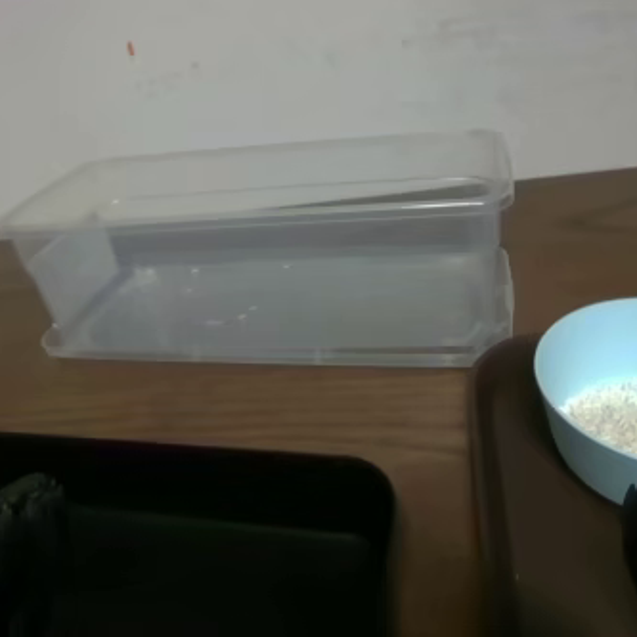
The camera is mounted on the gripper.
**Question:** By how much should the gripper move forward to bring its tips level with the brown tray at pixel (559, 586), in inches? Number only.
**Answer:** 4.0

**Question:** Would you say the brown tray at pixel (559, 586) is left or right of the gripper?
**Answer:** right

